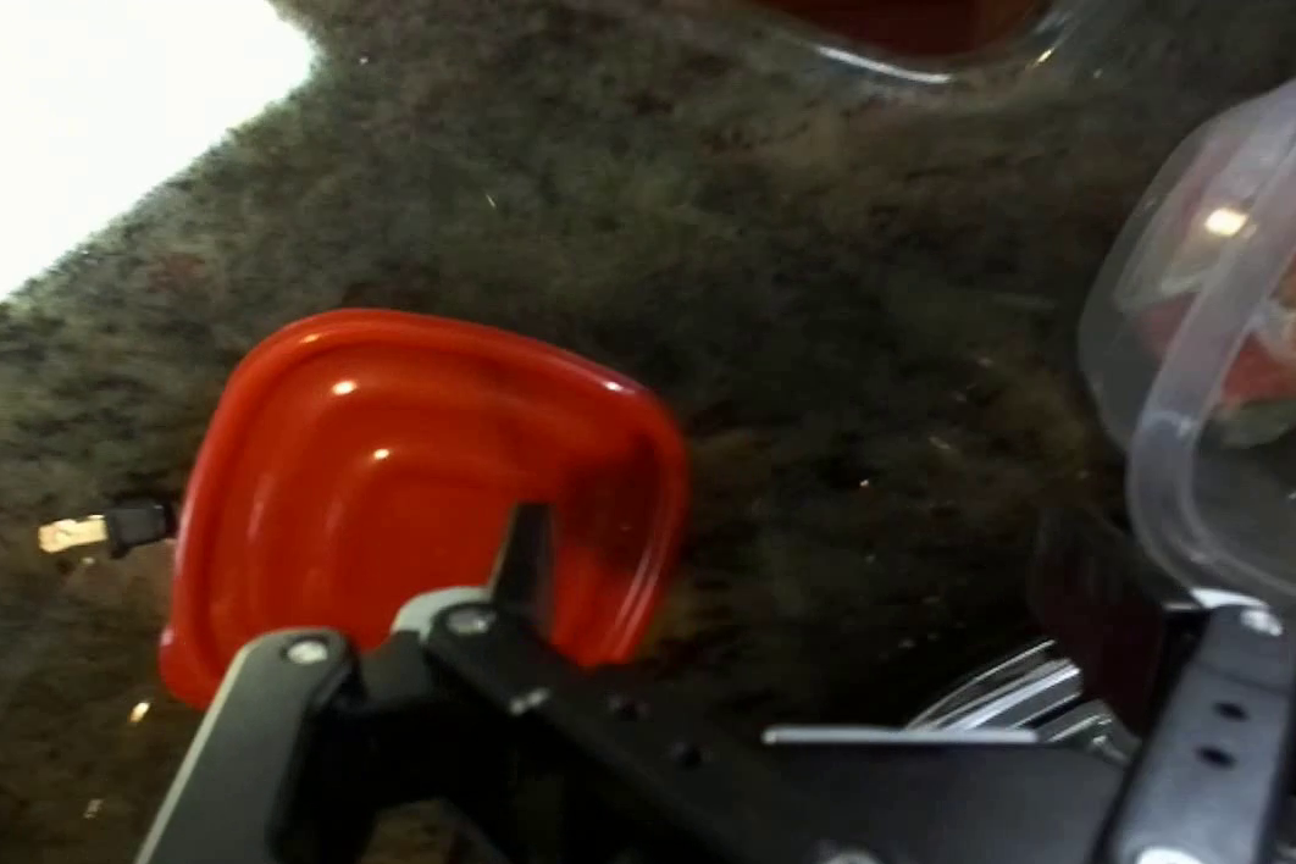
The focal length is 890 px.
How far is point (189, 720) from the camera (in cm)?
32.8
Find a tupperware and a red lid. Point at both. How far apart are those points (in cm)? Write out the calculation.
Tupperware: at (1172, 463), depth ≈ 23.7 cm
Red lid: at (359, 475), depth ≈ 28.3 cm
Offset across the image ≈ 22.9 cm
Depth offset = 28.3 - 23.7 = 4.6 cm
Distance = √(offset across the image² + depth offset²) = √(22.9² + 4.6²) = 23.4 cm
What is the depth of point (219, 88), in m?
0.243
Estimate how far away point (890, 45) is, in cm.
26.8
